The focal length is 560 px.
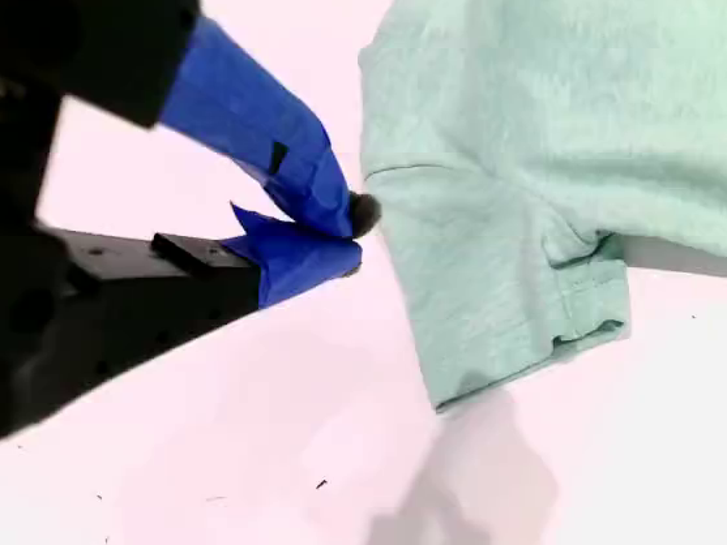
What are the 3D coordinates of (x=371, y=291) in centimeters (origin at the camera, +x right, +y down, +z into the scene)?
(0.3, 0.7, 20.1)

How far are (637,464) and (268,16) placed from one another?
26.3 centimetres

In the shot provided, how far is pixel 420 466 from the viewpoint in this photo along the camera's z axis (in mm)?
172

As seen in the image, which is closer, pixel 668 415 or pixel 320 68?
pixel 668 415

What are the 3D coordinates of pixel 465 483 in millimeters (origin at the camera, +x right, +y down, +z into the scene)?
(29, 66, 160)

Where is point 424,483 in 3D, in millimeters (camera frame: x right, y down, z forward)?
(19, 70, 169)

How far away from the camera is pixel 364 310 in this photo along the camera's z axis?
0.658ft

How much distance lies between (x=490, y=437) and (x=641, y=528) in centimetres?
4.3

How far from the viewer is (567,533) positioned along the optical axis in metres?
0.139

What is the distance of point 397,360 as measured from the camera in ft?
0.614

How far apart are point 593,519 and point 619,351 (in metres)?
0.045

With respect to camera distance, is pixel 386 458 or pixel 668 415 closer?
pixel 668 415

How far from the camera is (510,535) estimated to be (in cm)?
14.8

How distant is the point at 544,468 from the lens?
145 millimetres

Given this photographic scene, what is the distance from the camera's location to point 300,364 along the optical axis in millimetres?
215

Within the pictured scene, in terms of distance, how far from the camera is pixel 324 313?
0.697ft

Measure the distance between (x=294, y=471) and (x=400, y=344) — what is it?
66 mm

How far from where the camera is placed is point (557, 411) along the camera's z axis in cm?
14.7

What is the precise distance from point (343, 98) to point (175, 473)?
0.612 feet
